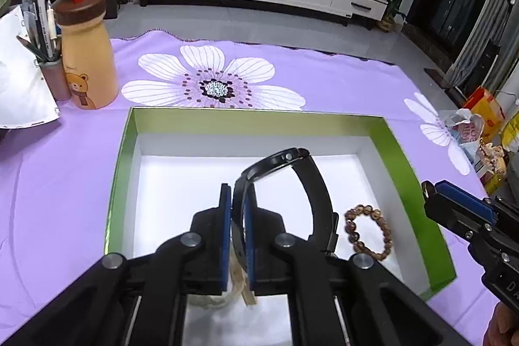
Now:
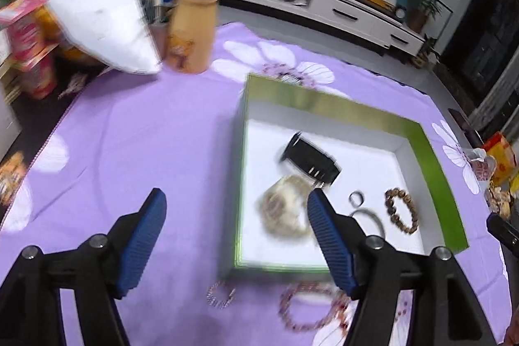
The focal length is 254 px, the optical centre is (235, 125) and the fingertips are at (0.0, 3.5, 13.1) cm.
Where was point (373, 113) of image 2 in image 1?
[318, 117]
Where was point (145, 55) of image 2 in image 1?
[43, 102]
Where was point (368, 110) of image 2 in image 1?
[310, 116]
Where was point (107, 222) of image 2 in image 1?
[28, 296]
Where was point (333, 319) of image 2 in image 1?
out of view
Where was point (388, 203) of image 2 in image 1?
[349, 228]
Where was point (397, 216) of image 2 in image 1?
[361, 243]
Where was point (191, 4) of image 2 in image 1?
[72, 34]
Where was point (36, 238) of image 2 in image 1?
out of view
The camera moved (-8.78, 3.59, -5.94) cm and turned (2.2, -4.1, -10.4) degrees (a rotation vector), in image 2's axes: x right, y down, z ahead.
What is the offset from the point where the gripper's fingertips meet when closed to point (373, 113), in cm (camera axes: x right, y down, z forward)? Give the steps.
Match in image 1: (318, 117)
Lens distortion: too large to triangulate
Depth ≈ 30.5 cm
Right of the camera ≈ 18.5 cm
Down from the camera ≈ -1.7 cm
From the fingertips = (right, down, depth) − fingertips = (18.5, -1.7, 30.5) − (0.0, 3.5, 13.1) = (18.5, -5.2, 17.4) cm
Between the fingers? no
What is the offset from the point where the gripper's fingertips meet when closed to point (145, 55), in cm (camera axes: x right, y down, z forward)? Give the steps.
Match in image 1: (43, 102)
Lens distortion: too large to triangulate
Depth ≈ 32.2 cm
Right of the camera ≈ -12.3 cm
Down from the camera ≈ -9.6 cm
From the fingertips = (right, down, depth) − fingertips = (-12.3, -9.6, 32.2) − (0.0, 3.5, 13.1) = (-12.3, -13.1, 19.1) cm
Between the fingers? no
